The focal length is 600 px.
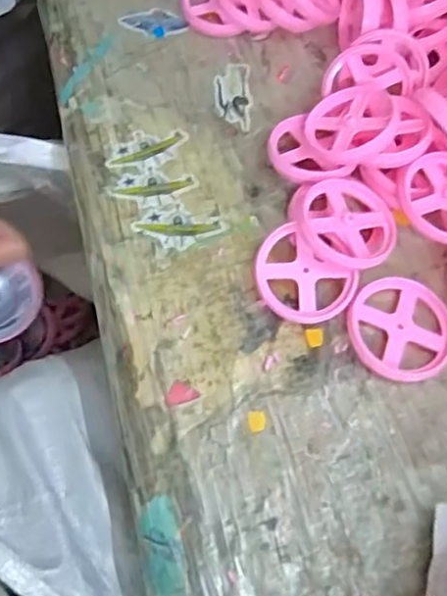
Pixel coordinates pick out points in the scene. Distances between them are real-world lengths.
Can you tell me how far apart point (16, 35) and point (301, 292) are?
486 mm

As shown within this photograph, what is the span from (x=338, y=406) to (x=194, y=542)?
0.360 ft

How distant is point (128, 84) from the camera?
17.89 inches

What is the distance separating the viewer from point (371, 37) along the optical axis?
421 millimetres

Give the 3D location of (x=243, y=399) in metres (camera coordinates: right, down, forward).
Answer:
(0.011, 0.057, 0.378)

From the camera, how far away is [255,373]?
1.258 ft

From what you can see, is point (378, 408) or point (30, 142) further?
point (30, 142)

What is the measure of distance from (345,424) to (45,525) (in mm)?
180

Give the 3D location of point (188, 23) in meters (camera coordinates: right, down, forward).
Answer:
(-0.030, -0.237, 0.484)

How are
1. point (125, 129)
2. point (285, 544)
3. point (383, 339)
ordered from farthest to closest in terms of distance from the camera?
point (125, 129), point (383, 339), point (285, 544)

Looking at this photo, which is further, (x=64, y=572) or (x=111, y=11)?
(x=111, y=11)

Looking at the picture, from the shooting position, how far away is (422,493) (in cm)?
36.7

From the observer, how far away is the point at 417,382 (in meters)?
0.386

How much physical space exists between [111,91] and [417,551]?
1.188 feet

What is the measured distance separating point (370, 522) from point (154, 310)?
0.171 m

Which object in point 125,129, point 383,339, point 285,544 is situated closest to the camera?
point 285,544

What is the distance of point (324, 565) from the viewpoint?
13.84 inches

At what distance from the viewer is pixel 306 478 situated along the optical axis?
36.5 centimetres

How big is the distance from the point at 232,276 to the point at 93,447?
142 mm

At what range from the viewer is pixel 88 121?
0.440 meters

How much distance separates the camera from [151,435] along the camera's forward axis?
1.213ft

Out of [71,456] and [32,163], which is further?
[32,163]

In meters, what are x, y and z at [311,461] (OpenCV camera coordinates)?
(0.049, 0.089, 0.369)
